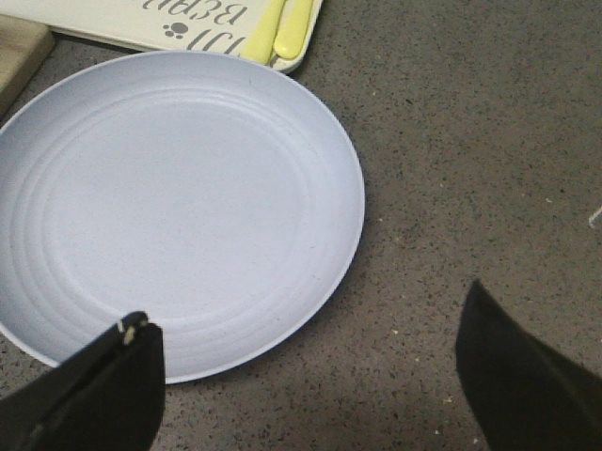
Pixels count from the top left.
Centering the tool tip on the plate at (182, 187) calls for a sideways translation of 81 mm to the left.
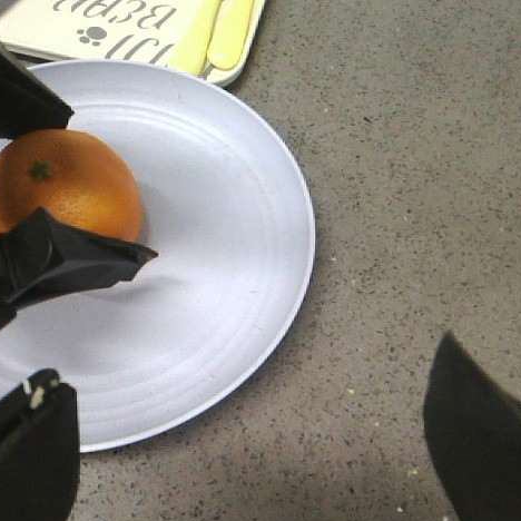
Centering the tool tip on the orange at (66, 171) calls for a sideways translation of 80 mm to the left.
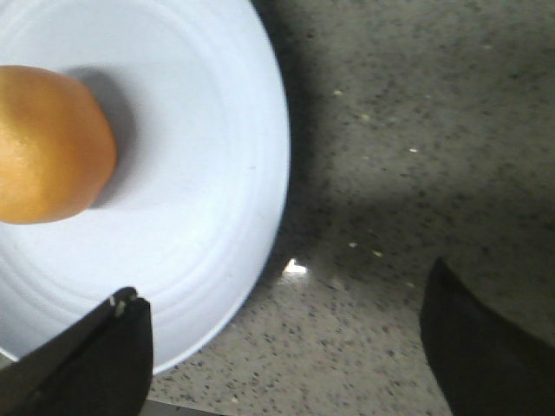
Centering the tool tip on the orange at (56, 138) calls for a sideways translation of 95 mm to the left.
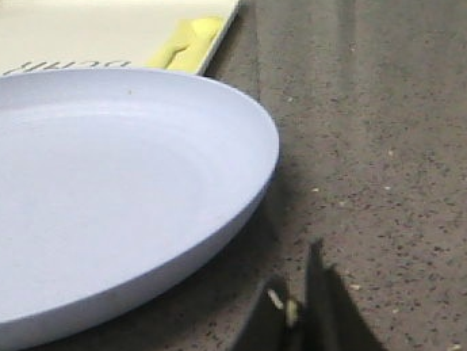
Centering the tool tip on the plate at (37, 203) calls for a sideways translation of 124 mm to the left.
